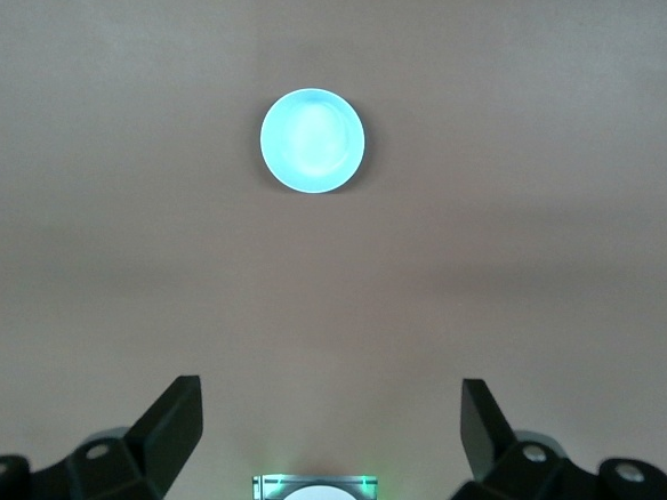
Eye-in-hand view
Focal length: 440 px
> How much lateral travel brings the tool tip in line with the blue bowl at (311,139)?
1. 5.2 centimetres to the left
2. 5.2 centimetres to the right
1
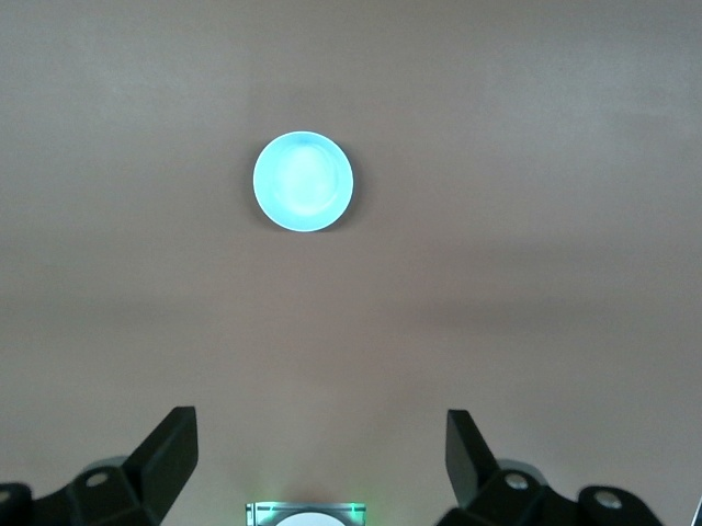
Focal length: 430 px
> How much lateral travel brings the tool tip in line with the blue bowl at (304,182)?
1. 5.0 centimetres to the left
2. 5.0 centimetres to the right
1
